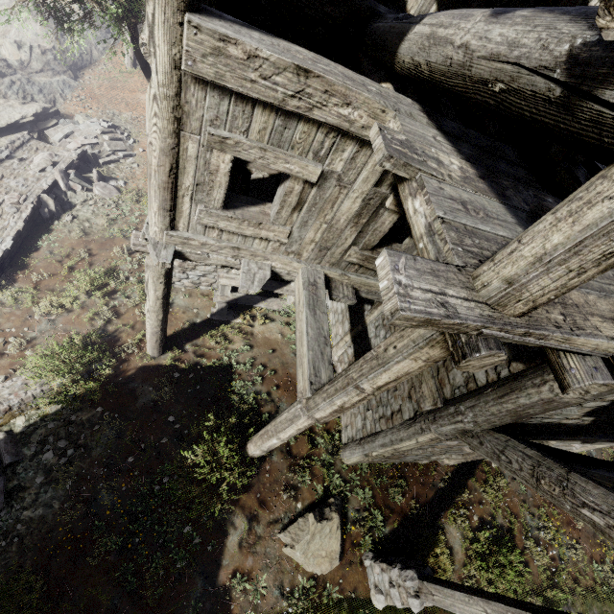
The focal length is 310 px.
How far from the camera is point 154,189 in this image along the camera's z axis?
399 centimetres

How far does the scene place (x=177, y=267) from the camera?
27.6ft

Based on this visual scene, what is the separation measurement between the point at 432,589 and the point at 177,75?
7.89m

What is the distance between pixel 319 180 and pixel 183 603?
7.45m

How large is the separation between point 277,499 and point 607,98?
7523 mm

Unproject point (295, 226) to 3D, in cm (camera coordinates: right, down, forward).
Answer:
(-18, -121, 464)

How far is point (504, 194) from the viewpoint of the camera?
3068 millimetres

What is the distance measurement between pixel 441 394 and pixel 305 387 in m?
2.30

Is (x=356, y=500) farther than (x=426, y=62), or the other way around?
(x=356, y=500)

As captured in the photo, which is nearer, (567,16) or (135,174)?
(567,16)

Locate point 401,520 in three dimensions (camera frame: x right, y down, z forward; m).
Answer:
(2.14, 4.84, 6.96)

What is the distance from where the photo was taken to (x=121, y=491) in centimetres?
617

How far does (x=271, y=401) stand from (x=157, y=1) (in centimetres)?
720

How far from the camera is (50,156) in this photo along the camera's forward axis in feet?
35.7

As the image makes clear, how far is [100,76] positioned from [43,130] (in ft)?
21.8

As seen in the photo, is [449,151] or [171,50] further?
[449,151]

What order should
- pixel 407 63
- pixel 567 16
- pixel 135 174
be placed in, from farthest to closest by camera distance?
pixel 135 174 > pixel 407 63 > pixel 567 16

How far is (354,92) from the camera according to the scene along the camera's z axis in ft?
10.0

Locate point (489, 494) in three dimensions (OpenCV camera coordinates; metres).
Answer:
(4.64, 4.76, 7.79)

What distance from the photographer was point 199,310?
29.4ft

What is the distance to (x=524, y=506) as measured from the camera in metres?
7.92

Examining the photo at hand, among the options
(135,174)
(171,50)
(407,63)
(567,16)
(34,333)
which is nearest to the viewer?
(567,16)

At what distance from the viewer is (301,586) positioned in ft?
19.3
